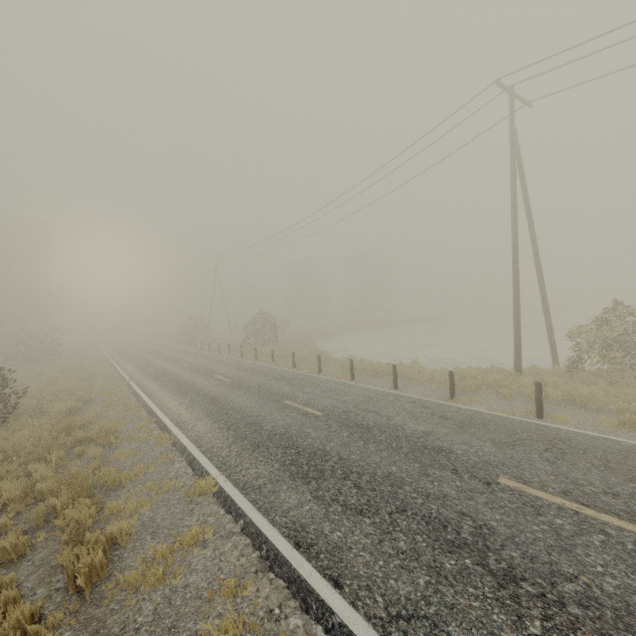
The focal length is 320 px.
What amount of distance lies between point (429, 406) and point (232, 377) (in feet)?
34.2

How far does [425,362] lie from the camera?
1970 centimetres

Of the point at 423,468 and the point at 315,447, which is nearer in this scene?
the point at 423,468

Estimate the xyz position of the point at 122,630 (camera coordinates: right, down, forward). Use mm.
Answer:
(-2293, 3670, 3734)

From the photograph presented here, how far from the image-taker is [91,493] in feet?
21.5

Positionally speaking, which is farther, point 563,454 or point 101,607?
point 563,454

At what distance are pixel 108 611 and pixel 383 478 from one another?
4.41m

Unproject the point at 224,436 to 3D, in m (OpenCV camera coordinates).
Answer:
(-2.61, 3.30, 8.84)

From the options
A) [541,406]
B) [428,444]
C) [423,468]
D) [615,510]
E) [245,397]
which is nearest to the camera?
[615,510]

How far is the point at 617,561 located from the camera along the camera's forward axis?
12.5 ft

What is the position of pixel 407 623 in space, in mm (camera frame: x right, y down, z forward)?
(956, 3247, 3379)

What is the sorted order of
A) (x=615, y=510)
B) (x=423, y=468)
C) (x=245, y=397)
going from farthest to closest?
(x=245, y=397), (x=423, y=468), (x=615, y=510)

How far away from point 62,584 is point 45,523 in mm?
2062

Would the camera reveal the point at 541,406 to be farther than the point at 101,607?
Yes

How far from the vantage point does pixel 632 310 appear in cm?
1198

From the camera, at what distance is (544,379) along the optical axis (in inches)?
478

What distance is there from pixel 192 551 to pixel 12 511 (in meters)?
4.25

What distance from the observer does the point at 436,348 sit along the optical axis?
25.6m

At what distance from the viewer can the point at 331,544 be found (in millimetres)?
4578

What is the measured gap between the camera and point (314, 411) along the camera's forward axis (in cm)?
1011
